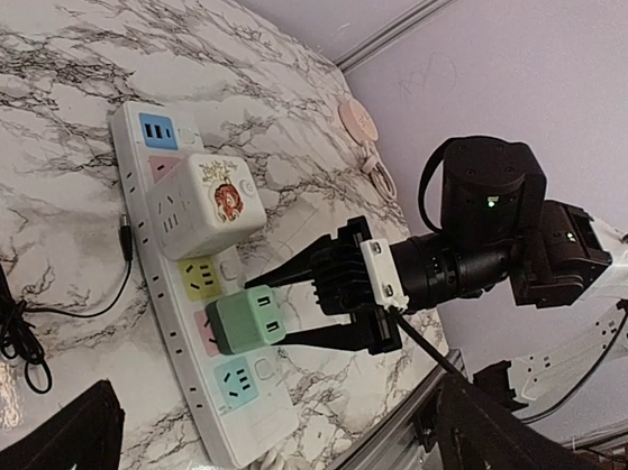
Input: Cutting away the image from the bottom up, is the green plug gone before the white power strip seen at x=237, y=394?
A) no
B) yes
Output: A
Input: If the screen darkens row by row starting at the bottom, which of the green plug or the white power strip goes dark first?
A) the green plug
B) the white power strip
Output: B
